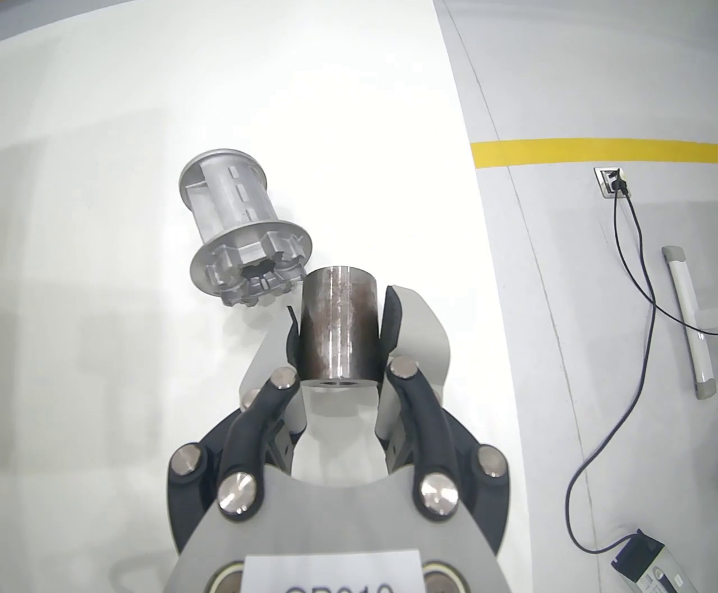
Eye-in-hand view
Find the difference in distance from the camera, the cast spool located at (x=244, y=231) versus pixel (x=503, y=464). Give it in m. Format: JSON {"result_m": 0.041}
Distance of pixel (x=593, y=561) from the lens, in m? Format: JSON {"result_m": 0.616}
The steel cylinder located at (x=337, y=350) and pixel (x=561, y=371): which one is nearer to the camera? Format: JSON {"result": "steel cylinder located at (x=337, y=350)"}
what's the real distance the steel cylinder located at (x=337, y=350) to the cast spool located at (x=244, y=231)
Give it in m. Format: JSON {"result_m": 0.061}
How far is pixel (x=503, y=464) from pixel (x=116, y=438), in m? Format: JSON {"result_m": 0.189}
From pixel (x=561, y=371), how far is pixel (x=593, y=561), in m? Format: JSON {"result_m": 0.493}
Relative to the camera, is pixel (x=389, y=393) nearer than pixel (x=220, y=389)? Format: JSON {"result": true}
